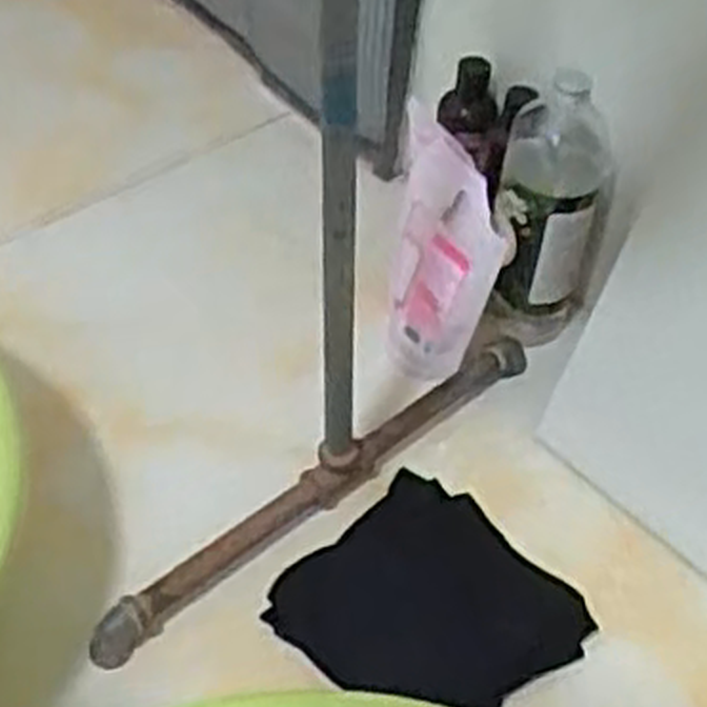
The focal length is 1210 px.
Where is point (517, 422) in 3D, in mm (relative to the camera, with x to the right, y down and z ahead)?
(140, 59, 1026)

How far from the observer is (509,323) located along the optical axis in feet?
3.302

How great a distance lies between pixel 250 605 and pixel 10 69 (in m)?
0.653

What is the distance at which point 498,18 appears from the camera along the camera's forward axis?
1.045 metres

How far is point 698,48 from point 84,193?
0.584m

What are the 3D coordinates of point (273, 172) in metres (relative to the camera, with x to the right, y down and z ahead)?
(-0.072, -0.162, 1.091)

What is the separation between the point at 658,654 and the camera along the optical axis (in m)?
0.831

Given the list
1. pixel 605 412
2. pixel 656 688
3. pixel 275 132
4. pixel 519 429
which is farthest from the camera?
pixel 275 132

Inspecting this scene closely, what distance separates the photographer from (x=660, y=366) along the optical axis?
87.6 cm

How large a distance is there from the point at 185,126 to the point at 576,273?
427mm

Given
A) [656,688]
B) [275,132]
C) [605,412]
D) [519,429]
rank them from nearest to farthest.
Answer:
[656,688] < [605,412] < [519,429] < [275,132]

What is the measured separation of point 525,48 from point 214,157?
310 millimetres

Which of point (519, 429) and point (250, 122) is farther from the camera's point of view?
point (250, 122)

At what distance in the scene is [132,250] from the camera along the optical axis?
1047 mm

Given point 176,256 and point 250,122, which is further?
point 250,122

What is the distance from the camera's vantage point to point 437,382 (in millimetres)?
964

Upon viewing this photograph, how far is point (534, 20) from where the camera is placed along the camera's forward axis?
3.331 ft

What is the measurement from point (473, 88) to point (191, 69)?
1.181 feet

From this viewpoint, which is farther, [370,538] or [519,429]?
[519,429]

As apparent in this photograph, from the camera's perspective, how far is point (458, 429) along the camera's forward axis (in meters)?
0.988

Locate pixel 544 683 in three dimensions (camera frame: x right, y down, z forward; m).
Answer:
(0.131, 0.227, 0.821)

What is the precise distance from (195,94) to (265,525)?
1.731 ft

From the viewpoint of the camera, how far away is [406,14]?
3.580 ft
